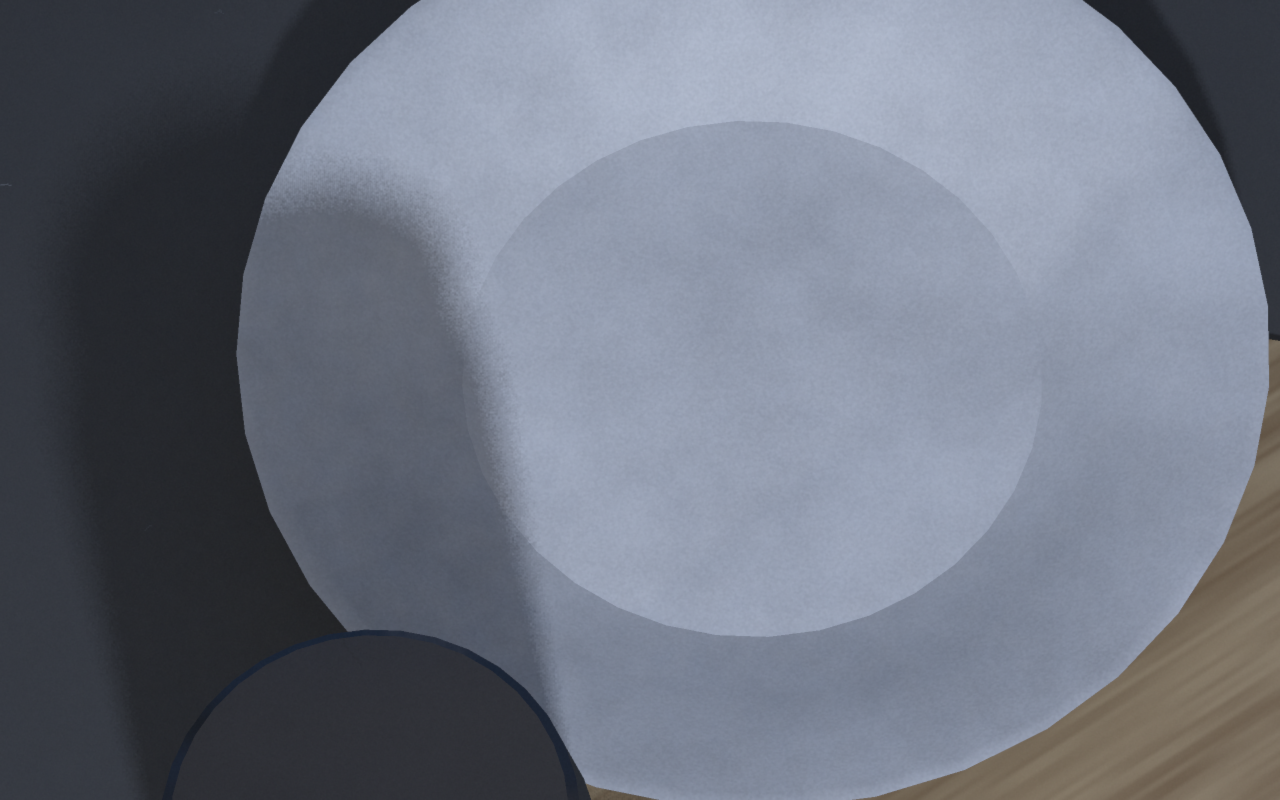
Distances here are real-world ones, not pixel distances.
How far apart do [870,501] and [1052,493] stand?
36mm

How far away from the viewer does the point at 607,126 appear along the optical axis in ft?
3.50

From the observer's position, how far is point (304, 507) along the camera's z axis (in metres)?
1.01

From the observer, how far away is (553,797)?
2.872 ft

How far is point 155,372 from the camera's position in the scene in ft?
3.45

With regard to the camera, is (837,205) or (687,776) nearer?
(687,776)

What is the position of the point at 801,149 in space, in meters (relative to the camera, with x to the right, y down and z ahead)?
(0.033, -0.052, 1.066)

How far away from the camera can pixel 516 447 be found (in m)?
1.04

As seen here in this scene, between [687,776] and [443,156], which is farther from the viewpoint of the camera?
[443,156]

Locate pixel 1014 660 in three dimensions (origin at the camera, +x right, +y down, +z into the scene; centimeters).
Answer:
(7.3, 5.1, 100.1)

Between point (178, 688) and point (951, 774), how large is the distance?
15.4 cm

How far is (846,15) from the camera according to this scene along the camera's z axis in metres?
1.07

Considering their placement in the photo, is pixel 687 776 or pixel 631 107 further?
pixel 631 107

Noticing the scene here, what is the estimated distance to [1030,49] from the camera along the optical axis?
106.1 centimetres

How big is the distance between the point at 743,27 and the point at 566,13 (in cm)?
3.7

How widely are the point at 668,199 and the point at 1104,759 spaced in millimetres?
150

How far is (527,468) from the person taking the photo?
1.03m
